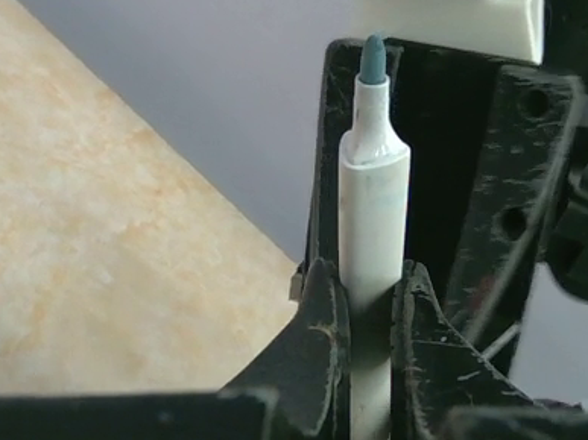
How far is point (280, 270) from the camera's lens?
61.7 cm

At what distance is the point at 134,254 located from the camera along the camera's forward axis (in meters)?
0.49

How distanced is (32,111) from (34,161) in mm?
59

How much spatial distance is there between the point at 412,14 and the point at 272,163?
0.52 meters

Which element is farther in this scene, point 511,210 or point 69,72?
point 69,72

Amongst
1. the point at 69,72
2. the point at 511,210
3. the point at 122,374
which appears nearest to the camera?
the point at 511,210

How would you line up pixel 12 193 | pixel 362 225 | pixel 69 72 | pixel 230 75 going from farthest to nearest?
pixel 230 75, pixel 69 72, pixel 12 193, pixel 362 225

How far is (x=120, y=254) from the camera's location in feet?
1.56

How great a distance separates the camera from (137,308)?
45.0 cm

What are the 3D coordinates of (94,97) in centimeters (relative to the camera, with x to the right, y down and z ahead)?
(-17.4, -10.9, 60.2)

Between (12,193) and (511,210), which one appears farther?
(12,193)

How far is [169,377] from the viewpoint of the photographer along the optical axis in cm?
42.8

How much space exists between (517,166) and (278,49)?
0.53 metres

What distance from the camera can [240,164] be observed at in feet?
2.35

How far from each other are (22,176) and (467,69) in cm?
36.2

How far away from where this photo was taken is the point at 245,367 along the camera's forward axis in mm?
87

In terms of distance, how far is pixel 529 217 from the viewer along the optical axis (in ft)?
0.54

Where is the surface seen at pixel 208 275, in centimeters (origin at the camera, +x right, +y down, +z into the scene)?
(-6.5, 4.3, 53.3)

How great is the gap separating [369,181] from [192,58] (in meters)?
0.61

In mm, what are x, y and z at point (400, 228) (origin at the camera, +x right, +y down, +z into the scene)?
(20, 1, 121)

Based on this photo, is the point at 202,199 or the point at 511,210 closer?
the point at 511,210

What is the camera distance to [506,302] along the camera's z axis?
171mm

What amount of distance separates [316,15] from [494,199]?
0.52m
